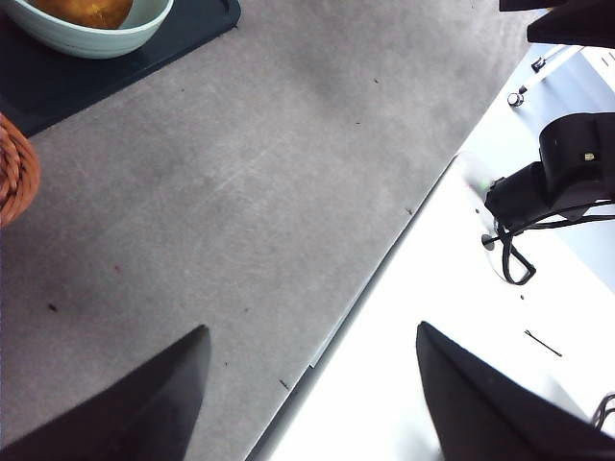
Input: How far laterally do the gripper fingers have to travel to be aligned with the bowl at <86, 43>? A rough figure will do. Answer in a sentence.
Output: Seen from the wrist camera, the bowl at <86, 43> is offset from the fingertips by 151 mm to the left.
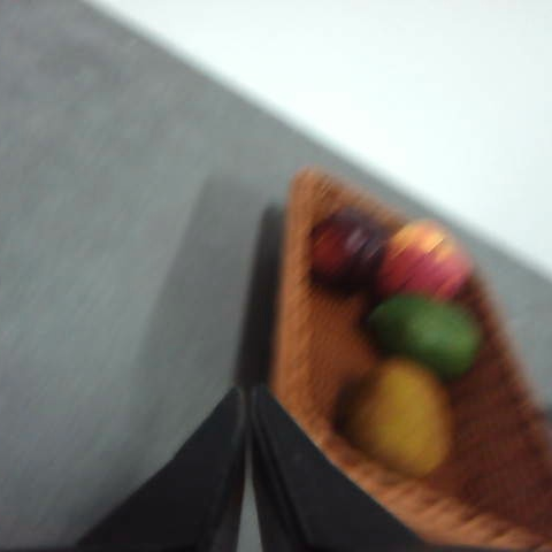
Input: How far laterally do the gripper fingers have to travel to be aligned with the wicker basket at <469, 460>? A rough figure will do. Answer in a sentence.
Output: Seen from the wrist camera, the wicker basket at <469, 460> is offset from the fingertips by 143 mm to the right.
